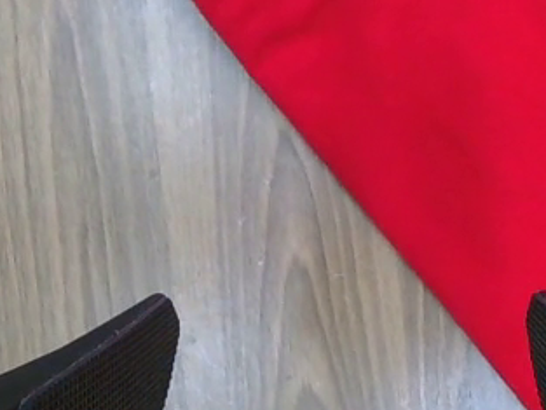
What distance separates the surface at (262, 287) from the camera in centimetres? Tell me briefly.
About 24.3 cm.

I need the actual distance from the surface at (262, 287) to the surface at (224, 163), not the on-screen one. [centimetres] Tell me briefly.
roughly 4.5 cm

Compute the depth of the surface at (7, 325) in camera coordinates. [centimetres] Tell me briefly.
About 25.8 cm from the camera.

Estimate the camera's range to the surface at (400, 276). [centimetres] Answer in a sentence.
It's about 23.6 cm away.

depth of the surface at (224, 163)
[centimetres] Answer in a sentence.
It's 24.5 cm away.

